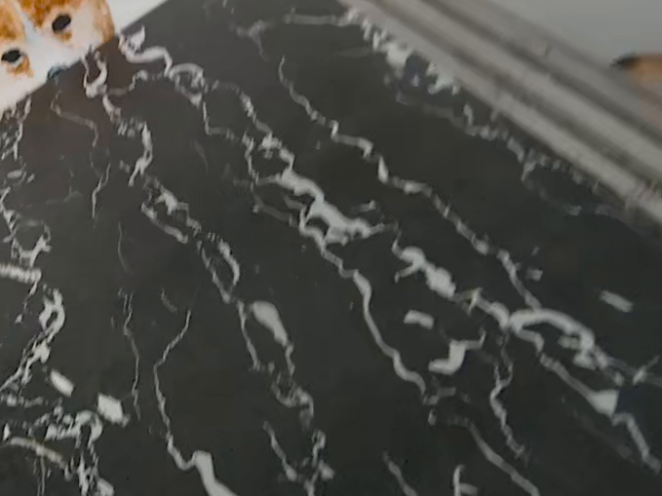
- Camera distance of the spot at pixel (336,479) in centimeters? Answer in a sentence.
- Seen from the camera, the spot at pixel (336,479) lies at a depth of 27.7 centimeters.
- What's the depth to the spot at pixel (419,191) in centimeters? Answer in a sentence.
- Seen from the camera, the spot at pixel (419,191) lies at a depth of 34.8 centimeters.
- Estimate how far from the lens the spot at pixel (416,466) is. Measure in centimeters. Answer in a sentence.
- The spot at pixel (416,466) lies at roughly 27.7 centimeters from the camera.
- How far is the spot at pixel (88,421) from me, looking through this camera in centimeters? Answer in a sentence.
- The distance from the camera to the spot at pixel (88,421) is 30.7 centimeters.
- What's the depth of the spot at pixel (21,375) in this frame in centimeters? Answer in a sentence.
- The depth at the spot at pixel (21,375) is 32.7 centimeters.
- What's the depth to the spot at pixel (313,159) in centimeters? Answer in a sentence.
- The range from the camera to the spot at pixel (313,159) is 37.3 centimeters.
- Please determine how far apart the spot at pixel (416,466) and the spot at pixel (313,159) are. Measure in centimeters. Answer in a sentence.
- The Euclidean distance from the spot at pixel (416,466) to the spot at pixel (313,159) measures 16.1 centimeters.
